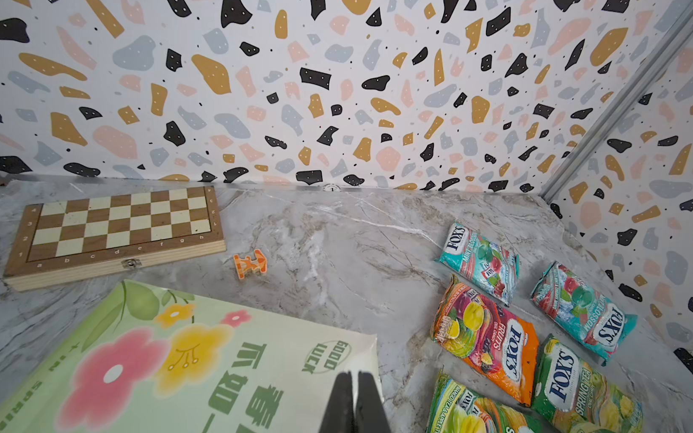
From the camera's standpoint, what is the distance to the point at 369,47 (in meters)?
0.481

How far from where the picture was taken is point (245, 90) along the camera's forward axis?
492 mm

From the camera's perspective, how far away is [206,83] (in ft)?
1.554

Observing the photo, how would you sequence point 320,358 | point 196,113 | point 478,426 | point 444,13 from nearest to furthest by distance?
point 320,358
point 478,426
point 444,13
point 196,113

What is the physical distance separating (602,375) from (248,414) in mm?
519

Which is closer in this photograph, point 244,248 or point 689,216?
point 244,248

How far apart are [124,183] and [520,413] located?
0.728 m

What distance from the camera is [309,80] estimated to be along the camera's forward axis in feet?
1.637

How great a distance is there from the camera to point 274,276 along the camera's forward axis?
0.451m

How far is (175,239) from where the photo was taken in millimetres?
429

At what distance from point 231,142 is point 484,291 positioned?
53.6cm

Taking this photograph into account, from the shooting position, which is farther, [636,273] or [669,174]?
[636,273]

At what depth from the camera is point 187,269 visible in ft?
1.420

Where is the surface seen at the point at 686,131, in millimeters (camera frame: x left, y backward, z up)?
(-663, -534, 156)

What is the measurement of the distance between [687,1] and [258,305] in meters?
0.900

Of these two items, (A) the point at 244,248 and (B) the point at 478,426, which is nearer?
(B) the point at 478,426

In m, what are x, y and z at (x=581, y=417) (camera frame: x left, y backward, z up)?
(-0.312, -0.350, -0.247)

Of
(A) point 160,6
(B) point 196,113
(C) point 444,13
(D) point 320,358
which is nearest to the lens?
(D) point 320,358

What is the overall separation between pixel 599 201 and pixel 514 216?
21.5 cm

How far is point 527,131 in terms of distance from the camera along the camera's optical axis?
649 millimetres

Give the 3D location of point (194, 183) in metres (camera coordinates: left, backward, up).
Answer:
(0.299, -0.582, 0.059)

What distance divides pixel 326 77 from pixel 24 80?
422 millimetres

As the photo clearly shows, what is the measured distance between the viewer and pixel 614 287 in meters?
0.574
